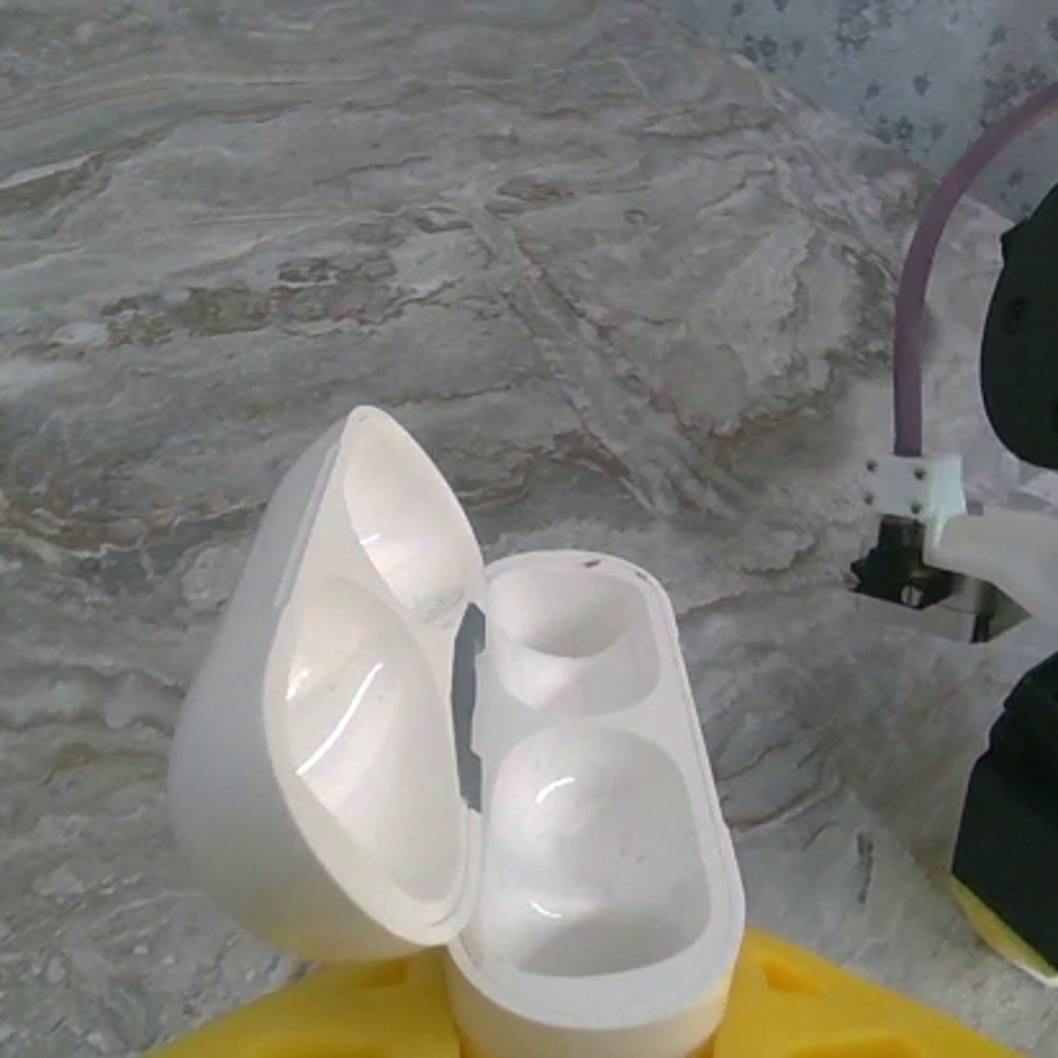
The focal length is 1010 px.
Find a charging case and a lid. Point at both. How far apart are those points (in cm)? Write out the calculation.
Charging case: pixel (437, 751), depth ~ 7.5 cm
Lid: pixel (329, 751), depth ~ 6.7 cm
Offset across the image ~ 0.6 cm
Depth offset = 7.5 - 6.7 = 0.8 cm
Total distance = sqrt(offset across the image**2 + depth offset**2) = sqrt(0.6**2 + 0.8**2) = 1.0 cm
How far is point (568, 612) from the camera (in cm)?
10.4
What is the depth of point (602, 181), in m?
0.504
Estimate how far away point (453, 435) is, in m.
0.367
